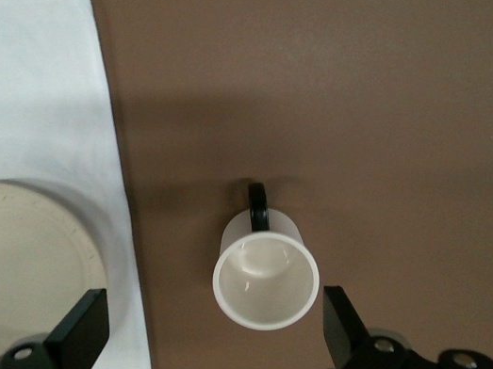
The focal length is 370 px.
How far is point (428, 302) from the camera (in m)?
0.418
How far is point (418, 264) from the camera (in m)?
0.409
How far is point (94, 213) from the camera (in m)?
0.397
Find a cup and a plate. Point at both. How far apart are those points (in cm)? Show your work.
Cup: pixel (266, 277), depth ≈ 40.0 cm
Plate: pixel (18, 260), depth ≈ 40.3 cm
Difference across the image ≈ 27.6 cm
Depth difference = 40.3 - 40.0 = 0.3 cm
Distance = sqrt(difference across the image^2 + depth difference^2) = sqrt(27.6^2 + 0.3^2) = 27.6 cm
